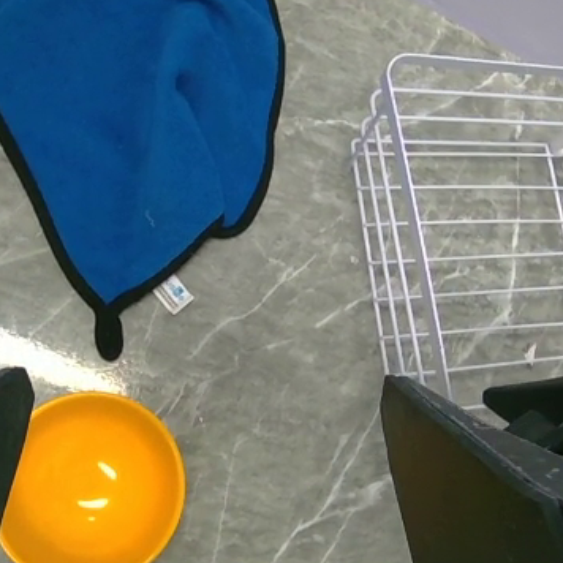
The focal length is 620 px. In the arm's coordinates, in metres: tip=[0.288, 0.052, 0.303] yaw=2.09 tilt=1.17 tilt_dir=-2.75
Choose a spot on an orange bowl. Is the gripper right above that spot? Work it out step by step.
Orange bowl: pixel (95, 505)
Spot straight below the gripper: (107, 445)
Gap right in the picture ≈ -0.005 m
Gap up in the picture ≈ -0.036 m
Picture right, in the arm's axes = (cos(yaw), sin(yaw)) = (cos(2.09), sin(2.09)) = (-0.496, 0.868)
Picture up, in the arm's axes = (-sin(yaw), cos(yaw)) = (-0.868, -0.496)
Move = gap right × picture right + gap up × picture up = -0.005 × (-0.496, 0.868) + (-0.036) × (-0.868, -0.496) = (0.034, 0.014) m
New position = tip + move = (0.288, 0.052) + (0.034, 0.014) = (0.322, 0.066) m
Distance to move = √(0.034² + 0.014²) = 0.037 m
Lined up (within 0.02 m)? 0.037 ≥ 0.02, so no
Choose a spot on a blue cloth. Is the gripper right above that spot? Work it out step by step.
Blue cloth: pixel (124, 67)
Spot straight below the gripper: (107, 445)
Gap right in the picture ≈ -0.004 m
Gap up in the picture ≈ 0.288 m
Picture right, in the arm's axes = (cos(yaw), sin(yaw)) = (cos(2.09), sin(2.09)) = (-0.496, 0.868)
Picture up, in the arm's axes = (-sin(yaw), cos(yaw)) = (-0.868, -0.496)
Move = gap right × picture right + gap up × picture up = -0.004 × (-0.496, 0.868) + 0.288 × (-0.868, -0.496) = (-0.248, -0.146) m
New position = tip + move = (0.288, 0.052) + (-0.248, -0.146) = (0.040, -0.094) m
Distance to move = √((-0.248)² + (-0.146)²) = 0.288 m
Lined up (within 0.02 m)? 0.288 ≥ 0.02, so no
